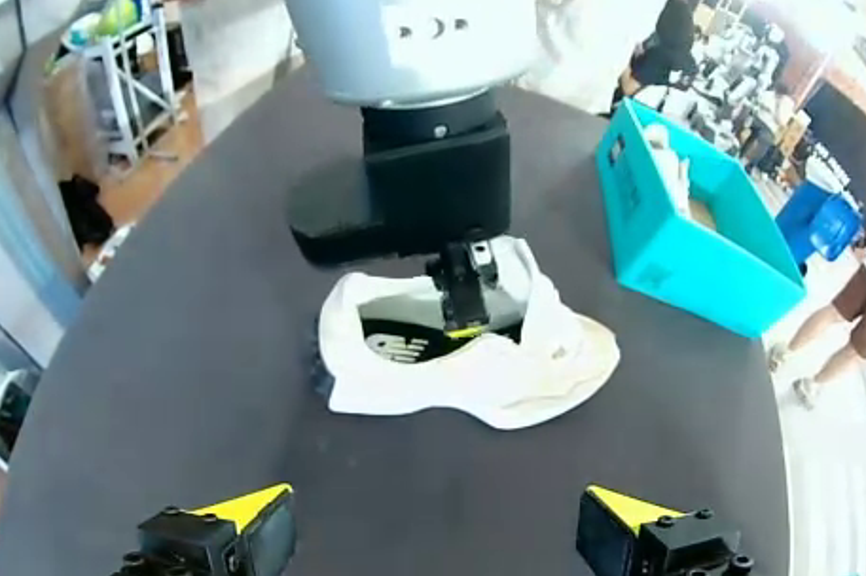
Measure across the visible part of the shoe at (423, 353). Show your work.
Physical span ≈ 22.0 cm
Opposite edges: (329, 376), (579, 316)
Span in pixels = √((579 − 329)² + (376 − 316)²) = 257 px
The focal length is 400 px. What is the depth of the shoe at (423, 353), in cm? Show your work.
Depth = focal length × physical span / span in pixels = 400 × 22.0 / 257 = 34.2 cm
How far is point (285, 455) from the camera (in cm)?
31.5
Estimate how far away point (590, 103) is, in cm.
116.4
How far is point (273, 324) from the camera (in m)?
0.37
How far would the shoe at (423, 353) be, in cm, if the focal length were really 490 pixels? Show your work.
Depth = focal length × physical span / span in pixels = 490 × 22.0 / 257 = 41.9 cm
